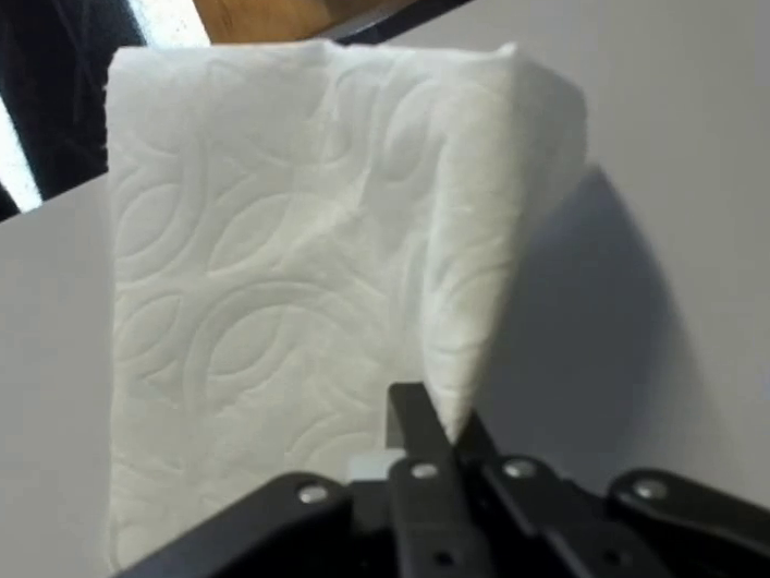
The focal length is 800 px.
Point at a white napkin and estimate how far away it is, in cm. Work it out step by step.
Position in the image: (334, 173)
Edge pixels: (115, 304), (504, 300)
Span in the image = √((504 - 115)² + (304 - 300)²) = 389 px
Physical span ≈ 8.2 cm
Depth = focal length × physical span / span in the image = 800 × 8.2 / 389 = 16.9 cm
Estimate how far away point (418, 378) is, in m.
0.161
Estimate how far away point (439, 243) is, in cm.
14.8
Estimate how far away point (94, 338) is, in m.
0.207
